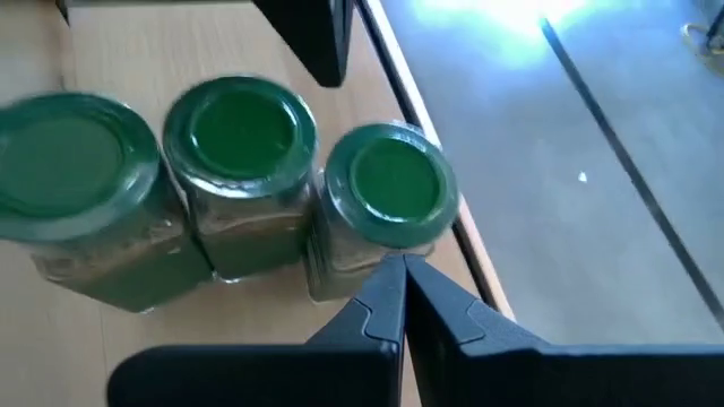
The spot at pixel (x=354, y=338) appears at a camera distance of 5.9 cm.
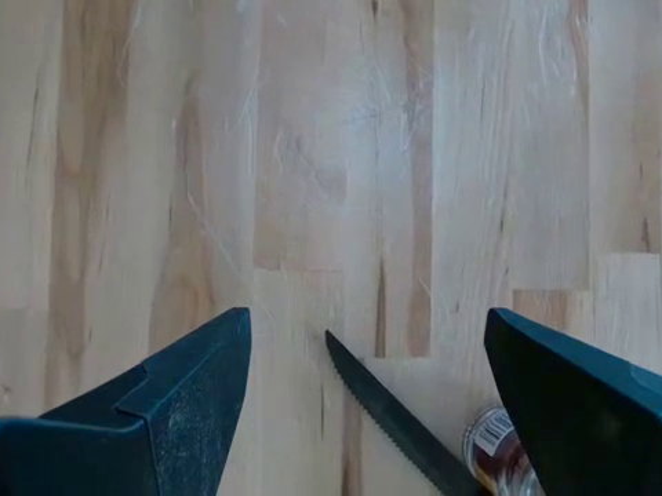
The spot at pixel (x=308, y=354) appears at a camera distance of 21.1 cm.
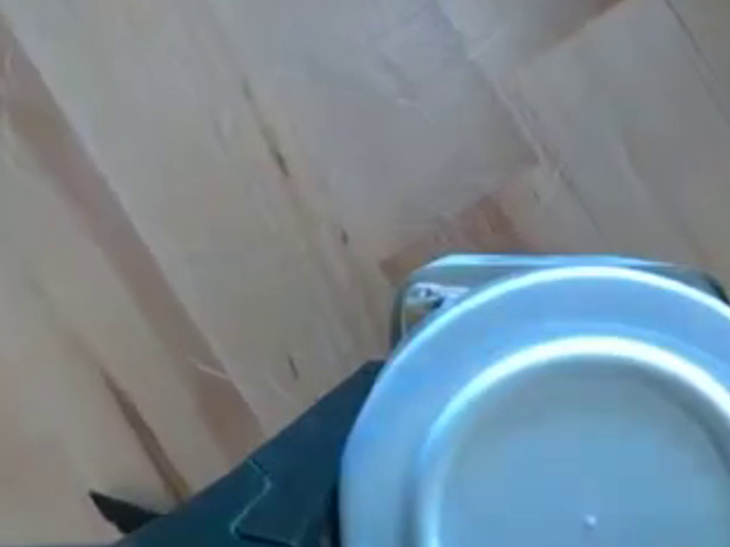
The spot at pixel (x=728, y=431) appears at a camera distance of 6.0 cm.
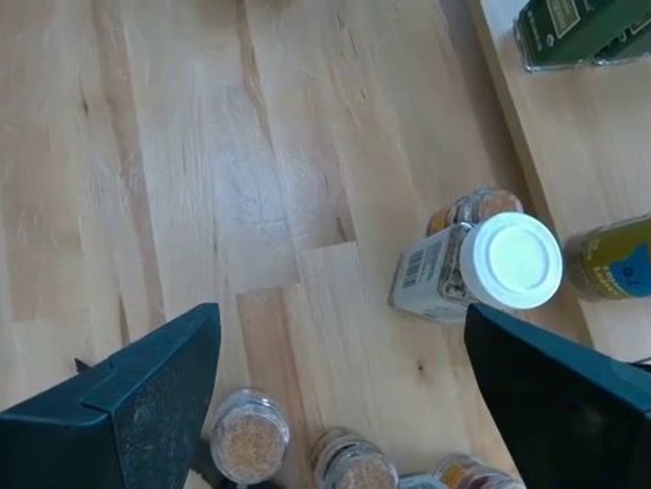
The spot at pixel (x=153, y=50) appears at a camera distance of 29.8 cm.
